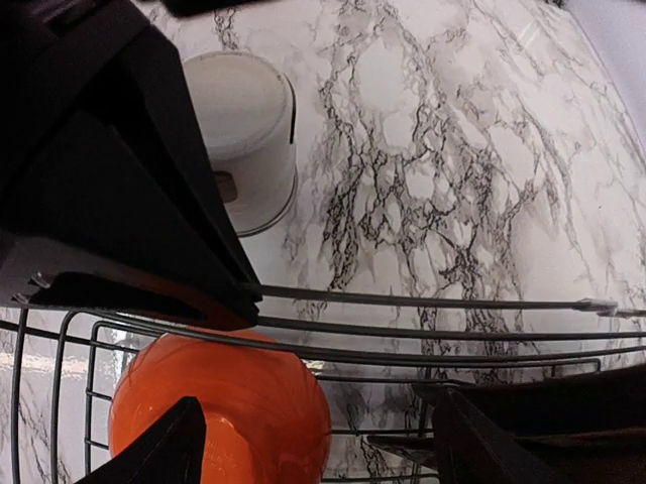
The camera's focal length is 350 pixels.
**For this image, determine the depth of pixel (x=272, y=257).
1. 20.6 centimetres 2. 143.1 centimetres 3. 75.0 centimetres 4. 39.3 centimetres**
1. 20.6 centimetres

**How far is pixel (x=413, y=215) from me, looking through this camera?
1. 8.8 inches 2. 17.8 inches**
1. 8.8 inches

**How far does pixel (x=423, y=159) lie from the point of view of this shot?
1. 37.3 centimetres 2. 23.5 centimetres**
2. 23.5 centimetres

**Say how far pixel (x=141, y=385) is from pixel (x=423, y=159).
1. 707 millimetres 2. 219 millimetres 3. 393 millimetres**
2. 219 millimetres

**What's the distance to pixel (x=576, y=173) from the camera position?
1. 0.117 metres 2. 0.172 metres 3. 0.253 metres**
3. 0.253 metres

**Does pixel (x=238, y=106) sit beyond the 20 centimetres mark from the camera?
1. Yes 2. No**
2. No

